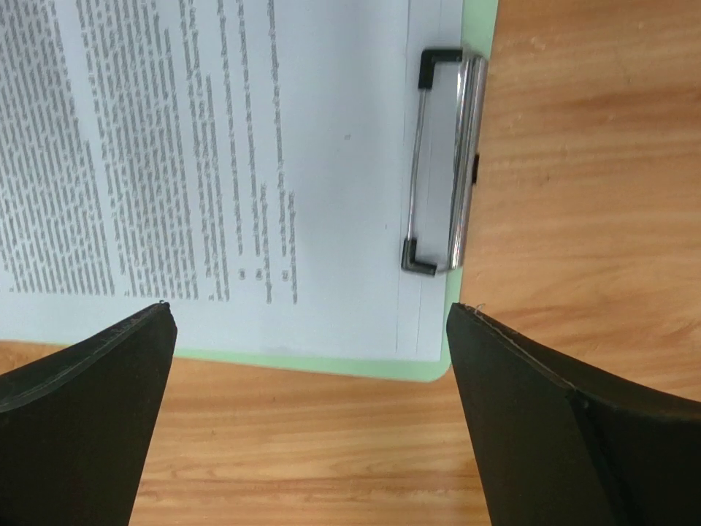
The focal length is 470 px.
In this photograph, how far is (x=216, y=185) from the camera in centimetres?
21.8

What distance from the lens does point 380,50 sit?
0.636ft

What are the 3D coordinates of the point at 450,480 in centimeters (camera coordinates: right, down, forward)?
(5.5, 12.2, 26.9)

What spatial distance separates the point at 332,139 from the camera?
20.7 centimetres

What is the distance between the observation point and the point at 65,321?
0.822ft

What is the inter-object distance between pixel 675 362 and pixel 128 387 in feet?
0.80

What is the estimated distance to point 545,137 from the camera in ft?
0.67

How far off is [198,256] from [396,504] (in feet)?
0.60

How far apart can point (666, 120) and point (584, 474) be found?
0.18 metres

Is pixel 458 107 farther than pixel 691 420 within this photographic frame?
Yes

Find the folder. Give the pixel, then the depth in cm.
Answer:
(343, 364), 24.7 cm

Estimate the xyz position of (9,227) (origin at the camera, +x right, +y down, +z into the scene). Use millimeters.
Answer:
(-181, -19, 233)

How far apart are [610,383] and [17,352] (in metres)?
0.30

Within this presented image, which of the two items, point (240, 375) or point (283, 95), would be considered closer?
point (283, 95)

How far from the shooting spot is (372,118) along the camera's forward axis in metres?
0.20

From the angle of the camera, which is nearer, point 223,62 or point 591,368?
point 591,368

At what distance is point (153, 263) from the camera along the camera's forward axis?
235mm

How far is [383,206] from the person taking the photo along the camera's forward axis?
0.22 m
